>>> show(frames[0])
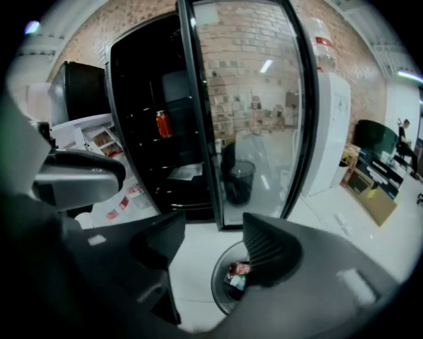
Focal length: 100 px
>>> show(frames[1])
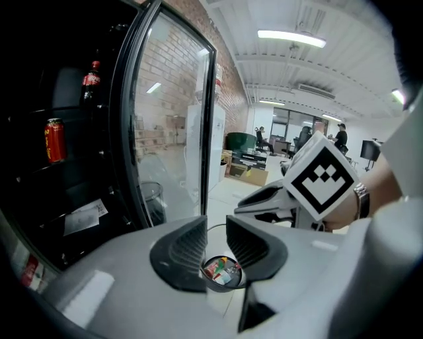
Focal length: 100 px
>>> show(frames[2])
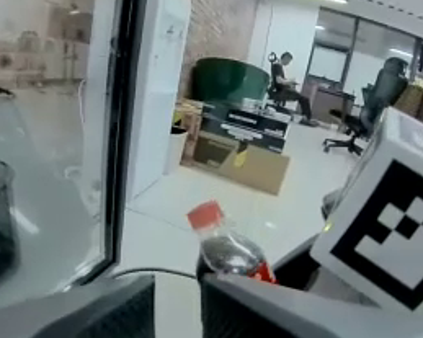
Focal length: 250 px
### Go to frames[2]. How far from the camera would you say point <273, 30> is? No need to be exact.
Its depth is about 4333 millimeters.

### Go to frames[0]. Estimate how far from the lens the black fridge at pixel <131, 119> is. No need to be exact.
I'd say 355 millimeters.

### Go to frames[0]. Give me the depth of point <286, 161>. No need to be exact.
The depth is 317 millimeters.

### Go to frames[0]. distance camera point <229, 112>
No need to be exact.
It's roughly 266 millimeters from the lens.

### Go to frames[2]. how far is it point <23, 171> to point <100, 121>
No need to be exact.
It comes to 176 millimeters.

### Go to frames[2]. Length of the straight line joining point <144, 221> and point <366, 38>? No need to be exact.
About 5539 millimeters, straight-line.

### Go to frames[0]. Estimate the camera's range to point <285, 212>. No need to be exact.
Roughly 403 millimeters from the viewpoint.

